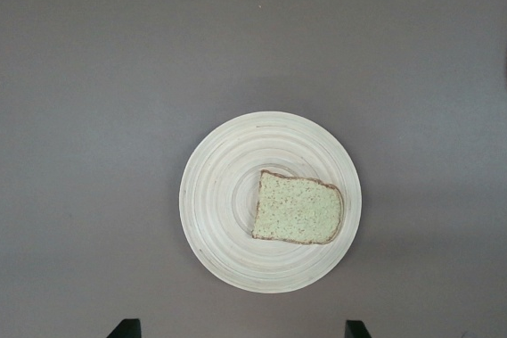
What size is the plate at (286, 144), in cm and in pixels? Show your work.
Actual span ≈ 29.8 cm
Opposite edges: (179, 202), (361, 202)
Span in pixels = 361 - 179 = 182 px
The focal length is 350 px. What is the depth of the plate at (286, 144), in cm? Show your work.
Depth = focal length * actual span / span in pixels = 350 * 29.8 / 182 = 57.3 cm
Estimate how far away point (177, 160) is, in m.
0.602
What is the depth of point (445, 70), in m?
0.570
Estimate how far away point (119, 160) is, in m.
0.603
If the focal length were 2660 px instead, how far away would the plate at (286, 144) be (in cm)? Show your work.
Depth = focal length * actual span / span in pixels = 2660 * 29.8 / 182 = 435.5 cm
